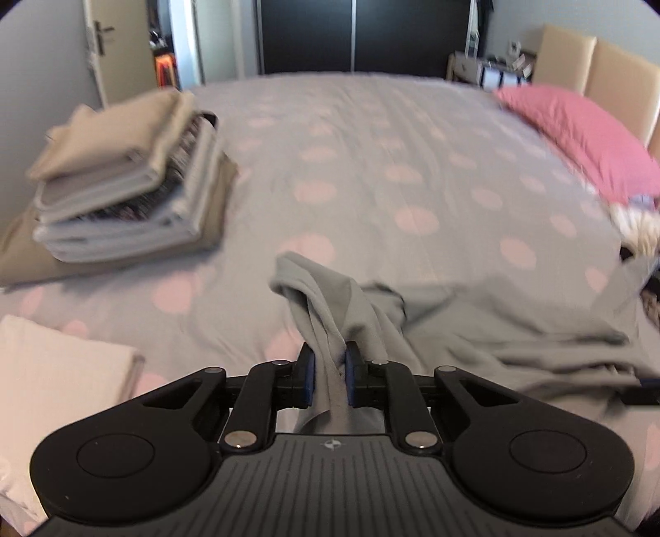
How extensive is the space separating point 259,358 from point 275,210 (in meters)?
0.249

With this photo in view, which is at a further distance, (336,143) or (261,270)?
(336,143)

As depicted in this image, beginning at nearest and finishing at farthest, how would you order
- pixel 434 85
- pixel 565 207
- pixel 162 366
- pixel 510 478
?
pixel 510 478, pixel 162 366, pixel 565 207, pixel 434 85

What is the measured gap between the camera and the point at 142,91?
154.3cm

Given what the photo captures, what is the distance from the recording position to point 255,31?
1569mm

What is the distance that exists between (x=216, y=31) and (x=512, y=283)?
3197 mm

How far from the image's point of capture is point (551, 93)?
75.7 cm

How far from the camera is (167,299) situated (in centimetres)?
34.2

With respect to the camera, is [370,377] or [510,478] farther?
[370,377]

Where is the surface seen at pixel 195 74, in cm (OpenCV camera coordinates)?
(-136.5, -201.5, 235.4)

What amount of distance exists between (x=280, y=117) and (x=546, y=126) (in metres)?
0.881

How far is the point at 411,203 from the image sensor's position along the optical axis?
0.485 meters

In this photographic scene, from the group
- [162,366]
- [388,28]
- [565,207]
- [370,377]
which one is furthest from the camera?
[388,28]

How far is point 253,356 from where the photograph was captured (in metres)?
0.298

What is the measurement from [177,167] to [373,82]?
1.063 metres

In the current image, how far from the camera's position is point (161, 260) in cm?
38.4

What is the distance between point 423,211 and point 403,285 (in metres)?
0.172

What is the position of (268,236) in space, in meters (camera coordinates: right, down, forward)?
(-0.088, -0.056, 0.421)

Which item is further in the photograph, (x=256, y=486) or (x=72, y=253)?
(x=72, y=253)

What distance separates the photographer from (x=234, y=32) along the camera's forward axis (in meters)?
1.556

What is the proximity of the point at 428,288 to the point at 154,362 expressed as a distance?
326mm

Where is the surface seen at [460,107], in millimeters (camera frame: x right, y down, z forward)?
(457, -601, 907)

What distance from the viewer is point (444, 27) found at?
154.5cm
